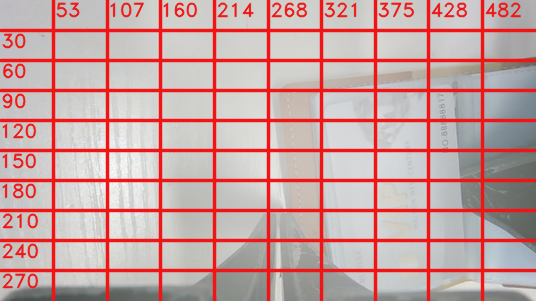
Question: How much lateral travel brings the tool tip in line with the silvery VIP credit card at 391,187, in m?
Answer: 0.047 right

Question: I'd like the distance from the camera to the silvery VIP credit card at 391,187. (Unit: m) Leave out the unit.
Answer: 0.149

